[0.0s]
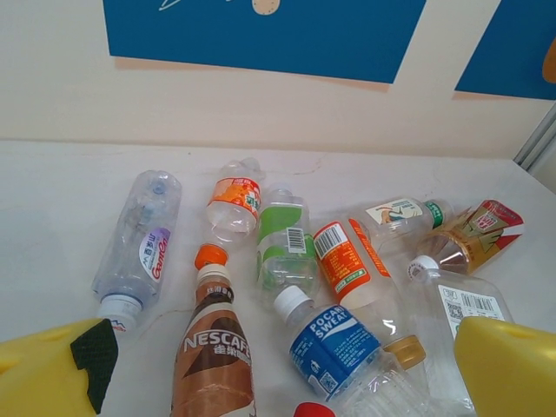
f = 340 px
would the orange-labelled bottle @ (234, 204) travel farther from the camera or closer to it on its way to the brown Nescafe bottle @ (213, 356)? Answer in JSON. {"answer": "closer"}
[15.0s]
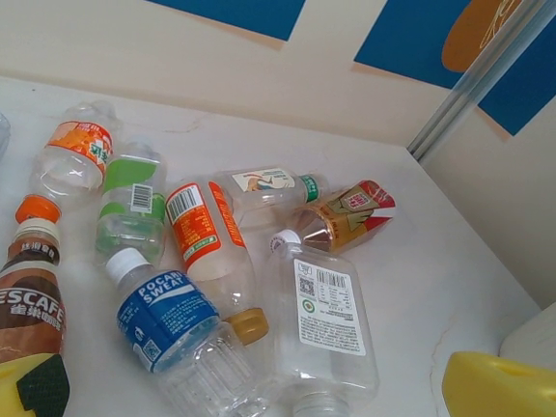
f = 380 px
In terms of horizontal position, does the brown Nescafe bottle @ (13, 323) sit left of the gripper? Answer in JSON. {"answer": true}
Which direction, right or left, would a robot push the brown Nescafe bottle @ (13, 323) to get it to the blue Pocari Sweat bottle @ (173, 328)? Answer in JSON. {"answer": "right"}
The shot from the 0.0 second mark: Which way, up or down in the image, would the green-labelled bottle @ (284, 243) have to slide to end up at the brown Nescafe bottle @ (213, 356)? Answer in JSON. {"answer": "down"}
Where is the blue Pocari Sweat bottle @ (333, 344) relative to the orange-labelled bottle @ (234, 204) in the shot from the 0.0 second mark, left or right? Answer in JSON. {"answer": "right"}
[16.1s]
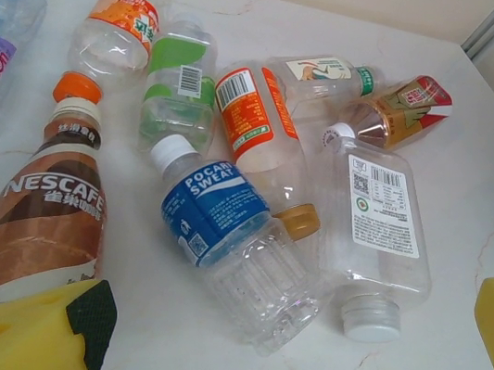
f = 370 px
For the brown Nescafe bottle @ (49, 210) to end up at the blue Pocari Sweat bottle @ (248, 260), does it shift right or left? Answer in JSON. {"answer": "right"}
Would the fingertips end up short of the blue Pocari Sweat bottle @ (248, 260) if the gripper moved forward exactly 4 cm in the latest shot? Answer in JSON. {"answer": true}
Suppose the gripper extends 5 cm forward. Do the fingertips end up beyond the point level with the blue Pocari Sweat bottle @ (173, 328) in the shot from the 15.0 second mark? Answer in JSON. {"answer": false}
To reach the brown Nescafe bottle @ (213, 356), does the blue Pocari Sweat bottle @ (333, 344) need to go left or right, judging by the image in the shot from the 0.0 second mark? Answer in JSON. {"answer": "left"}
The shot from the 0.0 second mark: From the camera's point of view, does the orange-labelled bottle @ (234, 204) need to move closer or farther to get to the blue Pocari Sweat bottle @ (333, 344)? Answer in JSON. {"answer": "closer"}
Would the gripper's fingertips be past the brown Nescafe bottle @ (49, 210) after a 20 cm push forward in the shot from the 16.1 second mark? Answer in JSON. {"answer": true}
